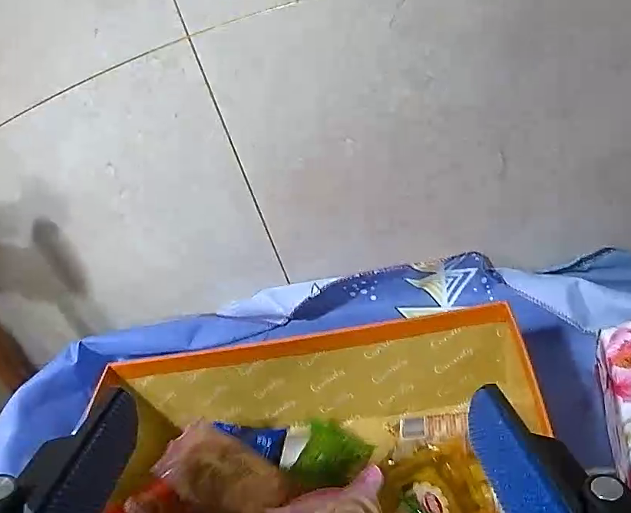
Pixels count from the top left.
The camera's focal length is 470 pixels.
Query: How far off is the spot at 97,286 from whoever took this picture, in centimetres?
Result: 58 cm
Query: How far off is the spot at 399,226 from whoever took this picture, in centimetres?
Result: 45 cm
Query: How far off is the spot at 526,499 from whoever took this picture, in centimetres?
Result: 7 cm
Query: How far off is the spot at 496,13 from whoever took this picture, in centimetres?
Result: 31 cm
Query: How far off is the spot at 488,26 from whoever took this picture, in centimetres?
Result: 32 cm
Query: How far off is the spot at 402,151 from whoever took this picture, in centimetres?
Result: 40 cm
